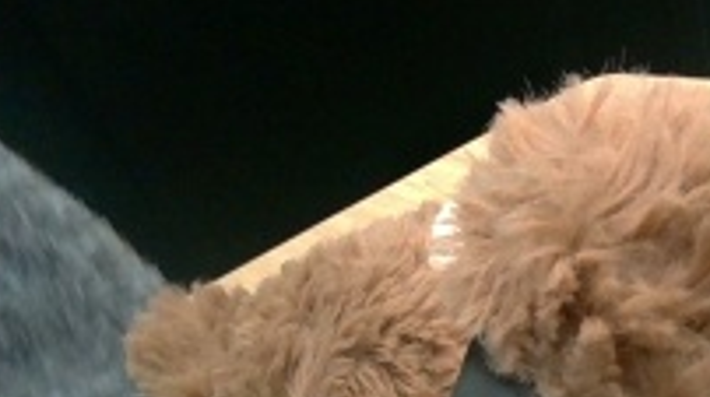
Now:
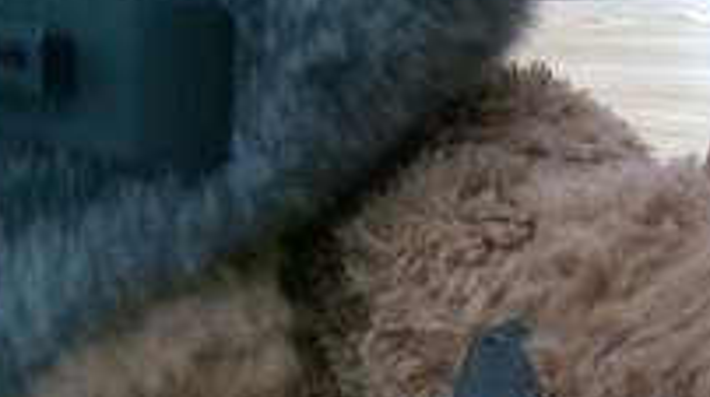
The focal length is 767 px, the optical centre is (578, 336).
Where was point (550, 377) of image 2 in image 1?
moved
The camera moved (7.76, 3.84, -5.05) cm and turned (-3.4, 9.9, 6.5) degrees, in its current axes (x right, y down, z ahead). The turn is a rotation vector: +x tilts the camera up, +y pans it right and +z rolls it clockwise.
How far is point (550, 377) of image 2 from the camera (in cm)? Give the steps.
Same point in image 1: it moved, so can't triangulate
Depth by eye ≈ 8.7 cm
